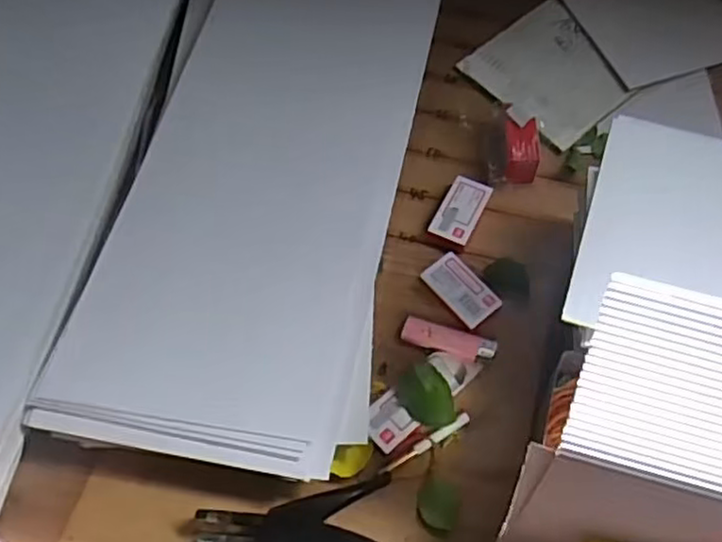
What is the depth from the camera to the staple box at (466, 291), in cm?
59.4
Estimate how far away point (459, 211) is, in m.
0.629
